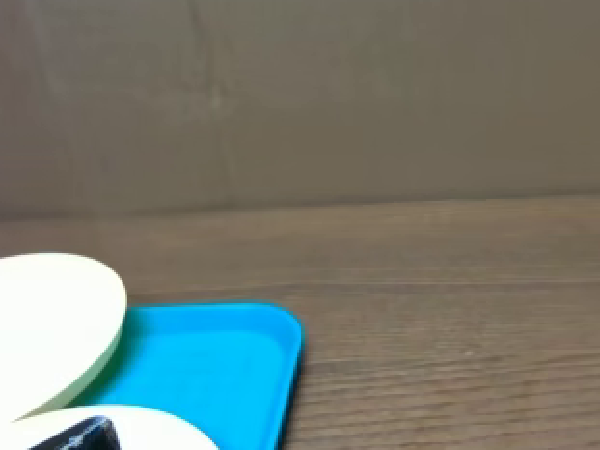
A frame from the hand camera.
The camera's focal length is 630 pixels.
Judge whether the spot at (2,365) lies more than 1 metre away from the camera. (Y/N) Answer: N.
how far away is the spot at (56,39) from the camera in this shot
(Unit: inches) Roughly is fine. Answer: 24
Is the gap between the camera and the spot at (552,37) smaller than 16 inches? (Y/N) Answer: N.
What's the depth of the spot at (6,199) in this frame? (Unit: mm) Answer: 703
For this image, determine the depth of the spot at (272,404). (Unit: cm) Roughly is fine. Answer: 38
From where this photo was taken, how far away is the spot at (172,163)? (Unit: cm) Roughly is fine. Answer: 65
